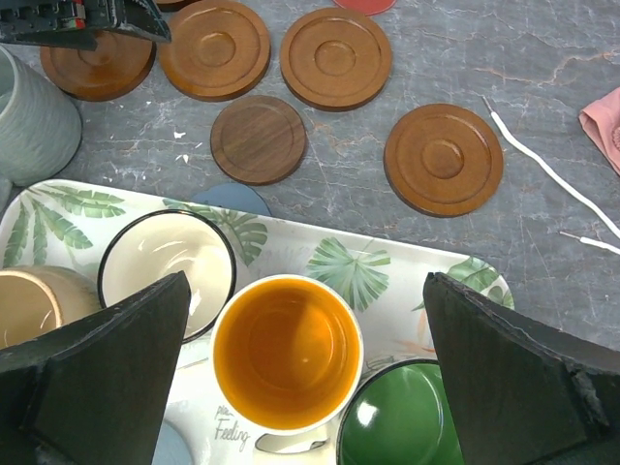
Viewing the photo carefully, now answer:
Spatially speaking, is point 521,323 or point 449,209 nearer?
point 521,323

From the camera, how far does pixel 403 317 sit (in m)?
0.360

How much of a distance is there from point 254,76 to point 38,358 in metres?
0.370

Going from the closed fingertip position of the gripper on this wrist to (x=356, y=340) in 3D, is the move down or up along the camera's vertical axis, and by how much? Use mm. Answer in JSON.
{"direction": "down", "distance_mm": 45}

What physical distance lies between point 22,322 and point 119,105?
214mm

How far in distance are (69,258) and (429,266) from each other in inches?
12.54

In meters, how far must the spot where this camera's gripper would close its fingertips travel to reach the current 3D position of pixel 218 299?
0.137

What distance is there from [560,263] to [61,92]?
1.579ft

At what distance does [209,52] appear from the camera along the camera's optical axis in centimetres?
41.3

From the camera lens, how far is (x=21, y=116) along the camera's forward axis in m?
0.322

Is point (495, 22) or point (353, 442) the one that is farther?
point (495, 22)

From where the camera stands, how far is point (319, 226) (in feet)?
1.253

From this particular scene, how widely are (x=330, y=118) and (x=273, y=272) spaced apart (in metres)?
0.158

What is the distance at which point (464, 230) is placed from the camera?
0.382 metres

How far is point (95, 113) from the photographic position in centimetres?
40.4

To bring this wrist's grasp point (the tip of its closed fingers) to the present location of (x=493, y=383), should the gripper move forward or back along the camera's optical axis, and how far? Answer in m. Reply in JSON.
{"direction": "back", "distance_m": 0.054}

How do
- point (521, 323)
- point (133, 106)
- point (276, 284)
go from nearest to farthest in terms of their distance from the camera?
point (521, 323)
point (276, 284)
point (133, 106)

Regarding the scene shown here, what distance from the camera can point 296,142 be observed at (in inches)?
15.37

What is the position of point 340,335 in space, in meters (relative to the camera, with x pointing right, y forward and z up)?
(0.023, 0.313, -0.077)

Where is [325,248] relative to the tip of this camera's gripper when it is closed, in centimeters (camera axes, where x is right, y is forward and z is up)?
(1.6, 22.2, 0.3)

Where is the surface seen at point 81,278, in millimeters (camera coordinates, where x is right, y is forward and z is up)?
(-169, 308, -34)

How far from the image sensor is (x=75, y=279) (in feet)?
0.983

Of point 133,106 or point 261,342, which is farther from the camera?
point 133,106

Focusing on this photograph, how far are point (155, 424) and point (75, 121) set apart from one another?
35.4cm

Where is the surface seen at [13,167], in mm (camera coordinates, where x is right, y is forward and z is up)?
(-249, 349, 55)

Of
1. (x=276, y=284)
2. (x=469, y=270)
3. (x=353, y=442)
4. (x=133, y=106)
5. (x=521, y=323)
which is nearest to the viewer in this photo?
(x=521, y=323)

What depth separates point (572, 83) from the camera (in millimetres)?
415
